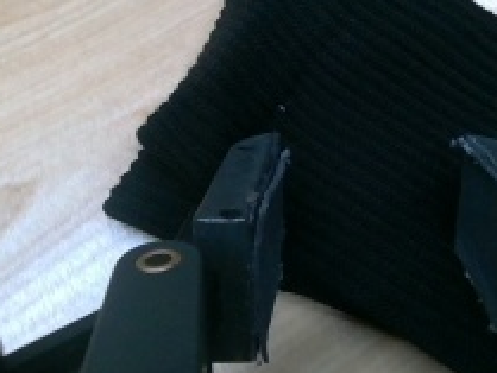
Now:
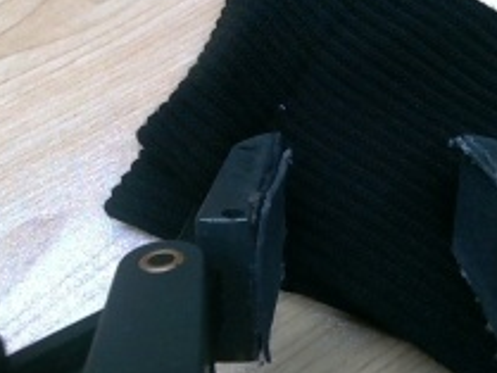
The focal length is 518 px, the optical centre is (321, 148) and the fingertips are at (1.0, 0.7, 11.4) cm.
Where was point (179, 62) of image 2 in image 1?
[149, 35]
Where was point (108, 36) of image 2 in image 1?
[80, 12]
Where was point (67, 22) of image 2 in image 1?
out of view
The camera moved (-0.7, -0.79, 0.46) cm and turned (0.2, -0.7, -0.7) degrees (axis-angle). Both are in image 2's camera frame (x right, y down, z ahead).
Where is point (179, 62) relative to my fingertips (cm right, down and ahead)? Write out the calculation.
Same point in image 1: (149, 35)
Lens distortion: small
Without the rotation = (149, 35) rotated by (-0.2, 0.7, 0.7) degrees = (157, 35)
Disparity in y = 35 - 62 = -27 px
Pixels from centre = 35 - 148 = -113 px
Depth = (focal length × move down - pixels from centre × move ahead) / disparity = (518 × (-0.79) - (-113) × 0.46) / (-27) = (-409.22 - (-51.98)) / (-27) = -357.24 / (-27) = 13.2 cm
Right of the camera = (x - centre x) × depth / focal length = (179 - 321) × 13.2 / 518 = -3.6 cm
Down from the camera = (y - centre y) × depth / focal length = (62 - 148) × 13.2 / 518 = -2.2 cm
Offset = (right, down, depth) - fingertips = (-3.6, -2.2, 13.2) - (1.0, 0.7, 11.4) = (-4.6, -2.9, 1.8) cm
Would the fingertips close on that exact spot? no
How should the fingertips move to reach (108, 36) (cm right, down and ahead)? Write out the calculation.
Same point in image 1: (80, 12)
Lens distortion: small
Without the rotation = (80, 12) rotated by (-0.2, 0.7, 0.7) degrees = (90, 12)
Disparity in y = 12 - 36 = -24 px
Pixels from centre = 12 - 148 = -136 px
Depth = (focal length × move down - pixels from centre × move ahead) / disparity = (518 × (-0.79) - (-136) × 0.46) / (-24) = (-409.22 - (-62.56)) / (-24) = -346.66 / (-24) = 14.4 cm
Right of the camera = (x - centre x) × depth / focal length = (108 - 321) × 14.4 / 518 = -5.9 cm
Down from the camera = (y - centre y) × depth / focal length = (36 - 148) × 14.4 / 518 = -3.1 cm
Offset = (right, down, depth) - fingertips = (-5.9, -3.1, 14.4) - (1.0, 0.7, 11.4) = (-6.9, -3.8, 3.0) cm
Would the fingertips close on that exact spot? no
